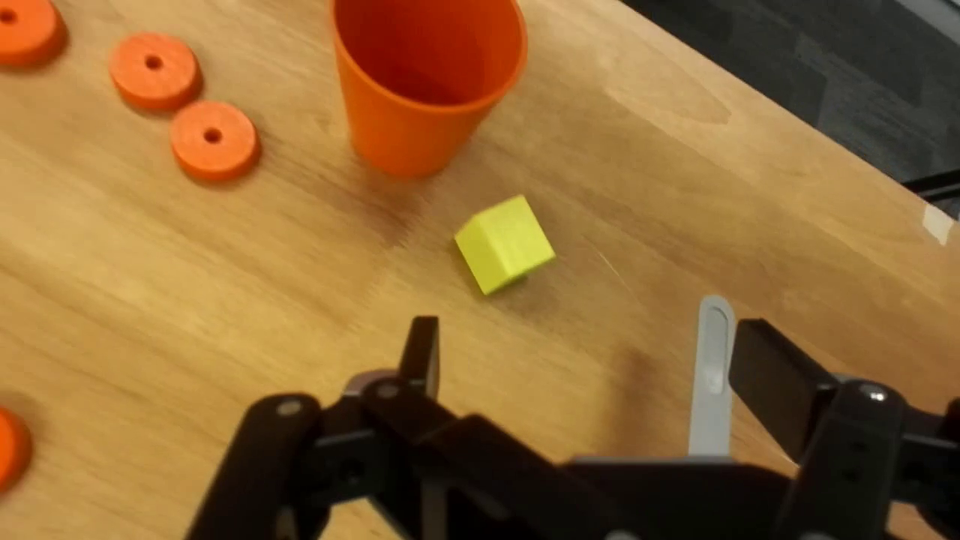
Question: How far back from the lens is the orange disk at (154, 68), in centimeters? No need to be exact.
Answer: 26 cm

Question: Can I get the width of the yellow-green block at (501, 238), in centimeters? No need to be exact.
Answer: 4 cm

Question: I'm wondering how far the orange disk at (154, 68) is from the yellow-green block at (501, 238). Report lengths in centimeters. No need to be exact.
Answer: 18 cm

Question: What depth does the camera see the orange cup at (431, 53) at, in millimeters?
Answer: 274 mm

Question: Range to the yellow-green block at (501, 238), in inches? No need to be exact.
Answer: 10 in

